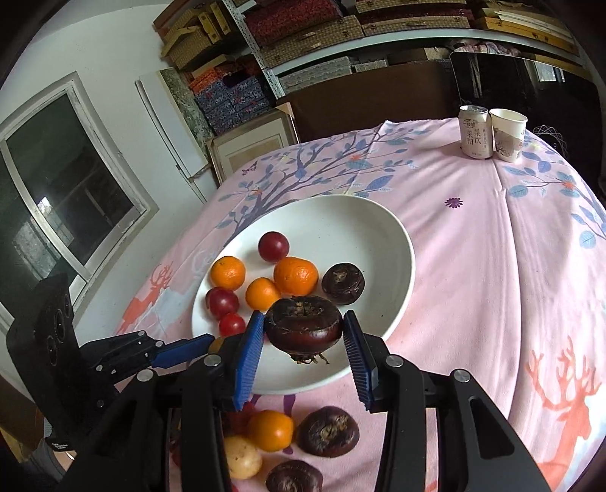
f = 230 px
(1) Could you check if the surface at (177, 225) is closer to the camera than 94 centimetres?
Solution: No.
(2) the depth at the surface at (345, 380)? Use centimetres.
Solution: Roughly 17.5 centimetres from the viewpoint.
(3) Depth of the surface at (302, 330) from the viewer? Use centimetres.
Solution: Approximately 11.1 centimetres.
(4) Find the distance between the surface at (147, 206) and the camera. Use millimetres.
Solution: Around 1183 millimetres.
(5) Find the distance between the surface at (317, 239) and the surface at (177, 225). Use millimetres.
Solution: About 1307 millimetres.
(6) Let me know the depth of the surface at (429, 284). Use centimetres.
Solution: The surface at (429, 284) sits about 20.4 centimetres away.
